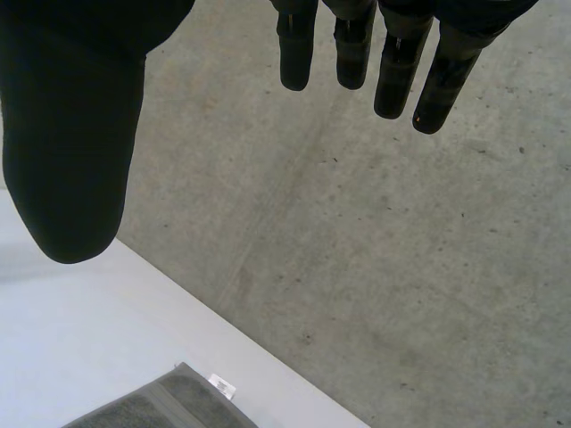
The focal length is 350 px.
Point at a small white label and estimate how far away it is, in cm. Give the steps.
Pixel: (227, 390)
Edges: (211, 375), (233, 394)
Size in pixels = sqrt((233 - 211)^2 + (394 - 375)^2) = 29 px
Real size ≈ 4.6 cm
Depth = focal length * real size / size in pixels = 350 * 4.6 / 29 = 55.5 cm
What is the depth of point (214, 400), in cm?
51.2
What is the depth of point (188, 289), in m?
0.824
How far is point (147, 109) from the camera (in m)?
0.882
